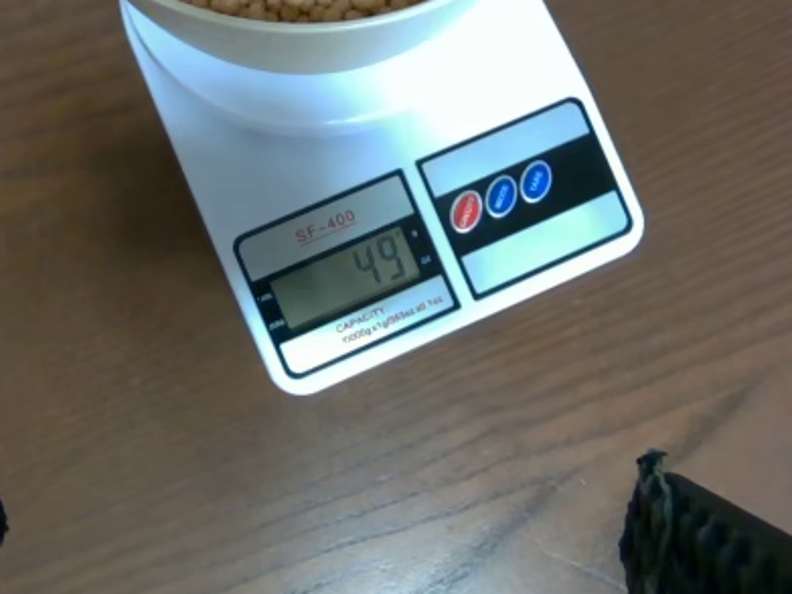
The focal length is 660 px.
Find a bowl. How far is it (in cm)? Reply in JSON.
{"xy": [327, 53], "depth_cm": 18.2}
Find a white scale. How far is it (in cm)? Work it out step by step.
Pixel: (414, 187)
Edge pixels: (199, 206), (565, 49)
Size in the image = sqrt((565 - 199)**2 + (206 - 49)**2) = 398 px
Physical size ~ 15.0 cm
Distance = focal length * physical size / size in the image = 660 * 15.0 / 398 = 24.9 cm
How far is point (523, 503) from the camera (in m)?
0.25
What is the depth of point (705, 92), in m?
0.27
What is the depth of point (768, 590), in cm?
6.7
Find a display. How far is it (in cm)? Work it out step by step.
Pixel: (363, 268)
Edge pixels: (279, 303), (409, 252)
Size in the image = sqrt((409 - 279)**2 + (303 - 252)**2) = 140 px
Physical size ~ 5.1 cm
Distance = focal length * physical size / size in the image = 660 * 5.1 / 140 = 24.0 cm
